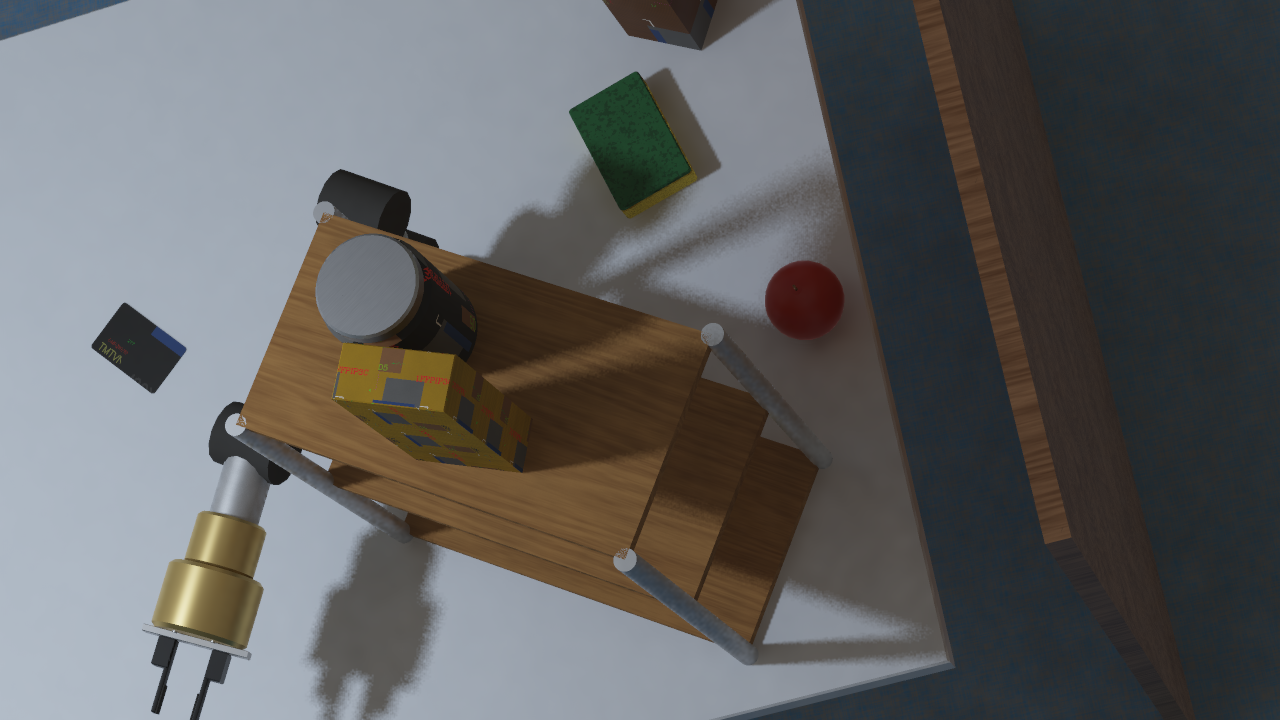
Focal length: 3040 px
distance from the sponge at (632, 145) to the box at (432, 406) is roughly 0.7m
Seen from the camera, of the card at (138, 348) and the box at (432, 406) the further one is the card.
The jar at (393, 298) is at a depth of 2.2m.
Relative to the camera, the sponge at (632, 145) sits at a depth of 2.8m.
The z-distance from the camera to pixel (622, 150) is 2.8m.
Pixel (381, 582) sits 2.8m from the camera.
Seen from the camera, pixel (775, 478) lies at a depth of 2.7m.
